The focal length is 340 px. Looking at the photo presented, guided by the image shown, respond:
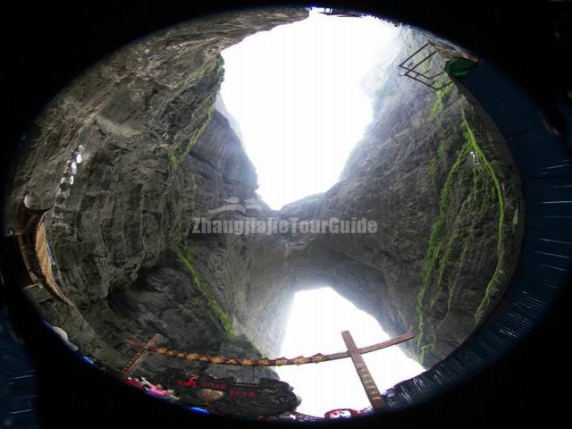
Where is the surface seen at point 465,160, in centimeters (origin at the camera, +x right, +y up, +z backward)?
(623, 188, -1179)

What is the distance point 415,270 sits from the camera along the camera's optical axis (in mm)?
14721

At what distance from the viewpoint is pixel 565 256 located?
305 cm

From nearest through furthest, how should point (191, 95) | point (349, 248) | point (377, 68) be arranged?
point (191, 95)
point (349, 248)
point (377, 68)

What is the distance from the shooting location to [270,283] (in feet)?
70.8

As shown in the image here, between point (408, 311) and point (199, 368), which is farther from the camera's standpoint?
point (408, 311)

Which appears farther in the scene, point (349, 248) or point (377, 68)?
point (377, 68)

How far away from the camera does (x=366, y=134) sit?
23.1m

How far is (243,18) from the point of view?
8.02 meters

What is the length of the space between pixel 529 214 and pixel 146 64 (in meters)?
8.11

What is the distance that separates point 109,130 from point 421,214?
12.1 metres

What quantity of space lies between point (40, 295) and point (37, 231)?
1.38m

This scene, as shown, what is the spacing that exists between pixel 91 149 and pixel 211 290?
26.1 ft

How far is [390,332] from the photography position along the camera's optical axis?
18.4m

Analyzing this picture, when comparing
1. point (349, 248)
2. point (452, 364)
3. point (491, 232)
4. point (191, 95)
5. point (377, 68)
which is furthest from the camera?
point (377, 68)

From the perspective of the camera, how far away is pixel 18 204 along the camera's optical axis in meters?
4.23

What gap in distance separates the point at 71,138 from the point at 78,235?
9.42 ft

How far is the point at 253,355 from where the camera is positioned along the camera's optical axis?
13463 mm

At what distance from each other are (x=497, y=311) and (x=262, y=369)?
35.0 ft

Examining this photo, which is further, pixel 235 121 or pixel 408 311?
pixel 235 121

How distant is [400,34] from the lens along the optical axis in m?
23.7

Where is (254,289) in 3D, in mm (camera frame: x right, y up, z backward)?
(-1894, -4465, -20390)

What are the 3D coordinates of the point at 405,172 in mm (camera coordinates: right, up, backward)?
(5567, 1936, -15855)
